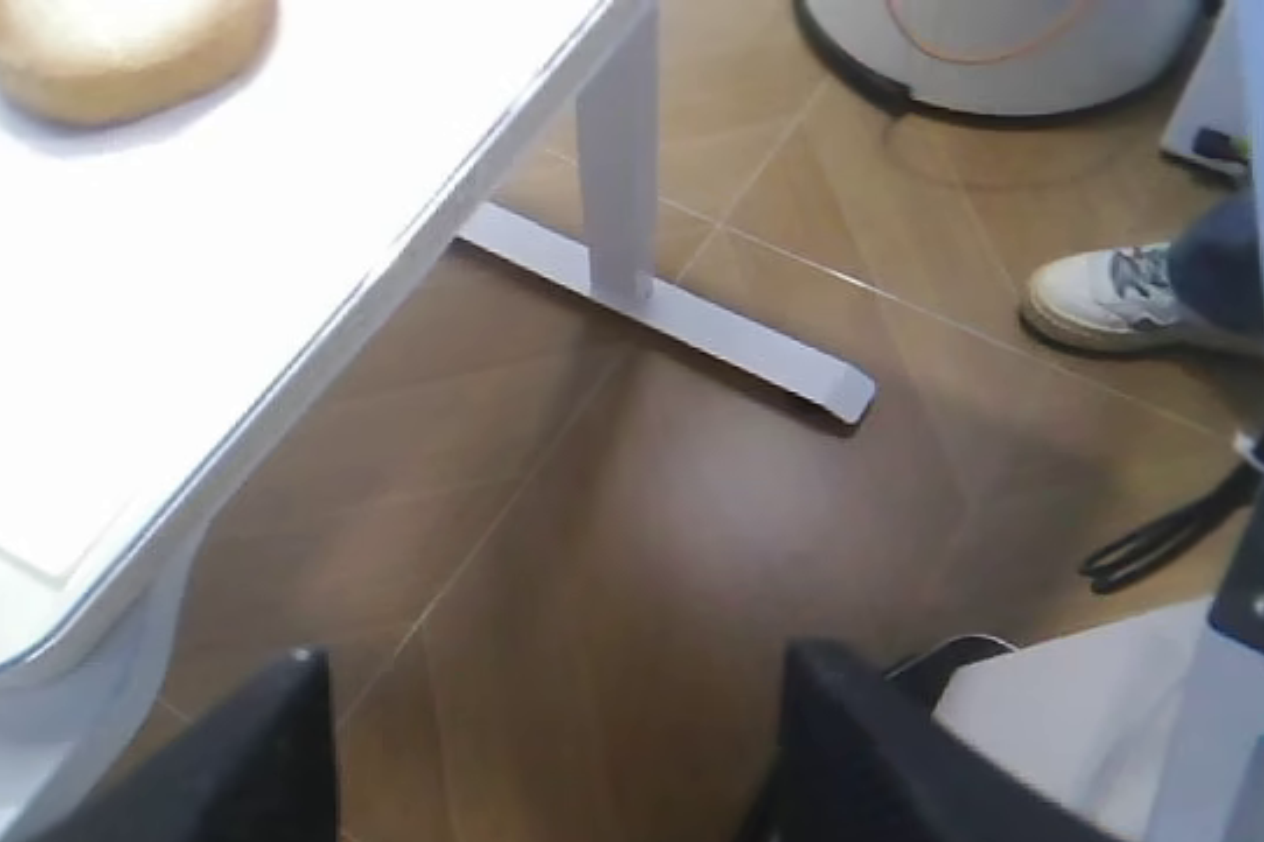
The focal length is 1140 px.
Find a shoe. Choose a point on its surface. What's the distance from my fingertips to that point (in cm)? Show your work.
Where the fingertips would meet: at (551, 770), depth ≈ 12.1 cm
Shoe: at (1106, 302), depth ≈ 122.4 cm
Forward = object depth - fingertip depth = 122.4 - 12.1 = 110.3 cm
Right of the fingertips ≈ 59.9 cm
Down from the fingertips ≈ -24.6 cm
Distance = sqrt(forward^2 + right^2 + down^2) = sqrt(110.3^2 + 59.9^2 + (-24.6)^2) = 127.9 cm
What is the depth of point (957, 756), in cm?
9.3
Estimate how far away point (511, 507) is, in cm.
128.0
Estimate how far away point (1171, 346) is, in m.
1.272
